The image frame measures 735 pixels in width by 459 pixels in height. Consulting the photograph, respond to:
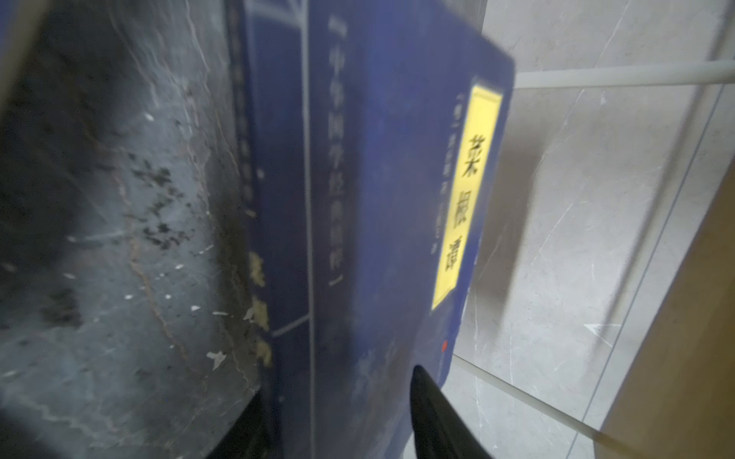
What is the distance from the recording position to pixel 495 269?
387mm

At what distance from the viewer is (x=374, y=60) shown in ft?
0.176

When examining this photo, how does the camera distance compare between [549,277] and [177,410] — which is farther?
[549,277]

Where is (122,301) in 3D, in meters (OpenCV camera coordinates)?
(-0.080, 0.024, 0.091)

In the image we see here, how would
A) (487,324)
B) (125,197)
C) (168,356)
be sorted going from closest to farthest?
(125,197), (168,356), (487,324)

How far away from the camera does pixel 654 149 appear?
0.909ft

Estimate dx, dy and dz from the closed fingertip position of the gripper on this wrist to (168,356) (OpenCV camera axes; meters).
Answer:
(-0.075, -0.001, 0.014)

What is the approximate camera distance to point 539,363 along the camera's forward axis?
1.236 ft

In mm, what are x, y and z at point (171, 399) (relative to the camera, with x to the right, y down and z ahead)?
(-78, 70, 114)

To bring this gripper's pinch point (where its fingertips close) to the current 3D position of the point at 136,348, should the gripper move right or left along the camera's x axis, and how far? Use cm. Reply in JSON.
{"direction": "left", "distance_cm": 8.0}

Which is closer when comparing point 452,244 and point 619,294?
point 452,244

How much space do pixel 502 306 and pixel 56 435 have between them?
1.482 feet

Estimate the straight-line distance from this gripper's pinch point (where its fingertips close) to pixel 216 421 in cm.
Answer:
9.2

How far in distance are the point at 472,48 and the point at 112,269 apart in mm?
136

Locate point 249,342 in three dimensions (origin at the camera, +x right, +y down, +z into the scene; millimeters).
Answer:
(-55, 58, 141)

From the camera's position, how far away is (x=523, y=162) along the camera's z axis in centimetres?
34.4

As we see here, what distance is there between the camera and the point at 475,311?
16.38 inches

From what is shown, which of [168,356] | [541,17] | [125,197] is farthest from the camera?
[541,17]

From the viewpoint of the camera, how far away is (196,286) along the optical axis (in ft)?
0.365

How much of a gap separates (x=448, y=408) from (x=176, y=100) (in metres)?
0.127

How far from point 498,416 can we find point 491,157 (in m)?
0.475

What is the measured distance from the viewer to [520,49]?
32.3 centimetres

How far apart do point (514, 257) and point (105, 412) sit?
0.428 meters

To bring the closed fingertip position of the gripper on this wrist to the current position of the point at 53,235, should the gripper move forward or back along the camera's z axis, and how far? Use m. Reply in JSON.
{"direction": "back", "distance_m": 0.020}

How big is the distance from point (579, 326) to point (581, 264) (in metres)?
0.080

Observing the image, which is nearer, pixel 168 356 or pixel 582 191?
pixel 168 356

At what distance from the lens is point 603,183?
0.998ft
